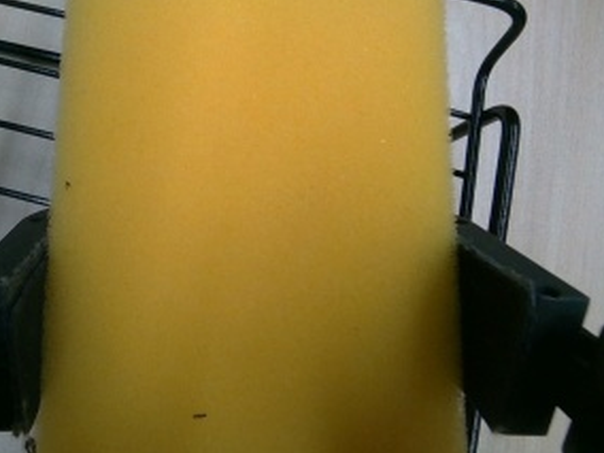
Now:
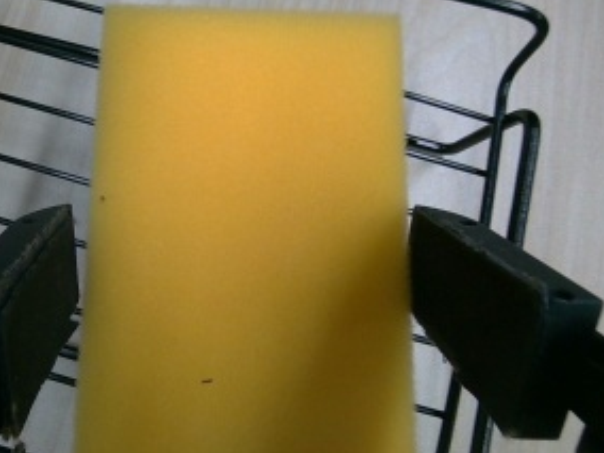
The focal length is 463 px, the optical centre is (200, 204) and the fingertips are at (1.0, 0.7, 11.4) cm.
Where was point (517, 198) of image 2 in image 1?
[496, 202]
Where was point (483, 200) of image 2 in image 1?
[462, 201]
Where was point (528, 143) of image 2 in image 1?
[507, 141]
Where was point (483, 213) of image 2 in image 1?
[463, 213]
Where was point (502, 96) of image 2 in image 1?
[480, 91]
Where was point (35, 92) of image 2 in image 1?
out of view
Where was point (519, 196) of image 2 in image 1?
[499, 199]
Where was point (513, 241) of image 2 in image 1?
[498, 239]
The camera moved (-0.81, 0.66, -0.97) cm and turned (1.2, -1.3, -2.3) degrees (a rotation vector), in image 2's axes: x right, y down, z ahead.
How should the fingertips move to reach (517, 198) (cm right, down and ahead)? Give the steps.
Match in image 1: (496, 202)
Lens distortion: small
Without the rotation = (496, 202) rotated by (-1.2, 1.3, 2.3) degrees = (511, 224)
Parallax in y = 224 - 198 = 26 px
Pixels from centre = 224 - 204 = 20 px
Depth = (focal length * move down - pixels from centre * move ahead) / parallax = (463 * 0.66 - 20 * (-0.97)) / 26 = (305.58 - (-19.4)) / 26 = 324.98 / 26 = 12.5 cm
Right of the camera = (x - centre x) * depth / focal length = (517 - 200) * 12.5 / 463 = 8.6 cm
Down from the camera = (y - centre y) * depth / focal length = (198 - 204) * 12.5 / 463 = -0.2 cm
Offset = (right, down, depth) - fingertips = (8.6, -0.2, 12.5) - (1.0, 0.7, 11.4) = (7.6, -0.9, 1.1) cm
Is that point where the fingertips would close? no
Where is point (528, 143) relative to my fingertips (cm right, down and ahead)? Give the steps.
Match in image 1: (507, 141)
Lens distortion: small
Without the rotation = (507, 141) rotated by (-1.2, 1.3, 2.3) degrees = (524, 163)
Parallax in y = 163 - 143 = 20 px
Pixels from centre = 163 - 204 = -41 px
Depth = (focal length * move down - pixels from centre * move ahead) / parallax = (463 * 0.66 - (-41) * (-0.97)) / 20 = (305.58 - 39.77) / 20 = 265.81 / 20 = 13.3 cm
Right of the camera = (x - centre x) * depth / focal length = (528 - 200) * 13.3 / 463 = 9.4 cm
Down from the camera = (y - centre y) * depth / focal length = (143 - 204) * 13.3 / 463 = -1.8 cm
Offset = (right, down, depth) - fingertips = (9.4, -1.8, 13.3) - (1.0, 0.7, 11.4) = (8.4, -2.5, 1.9) cm
Is that point where the fingertips would close? no
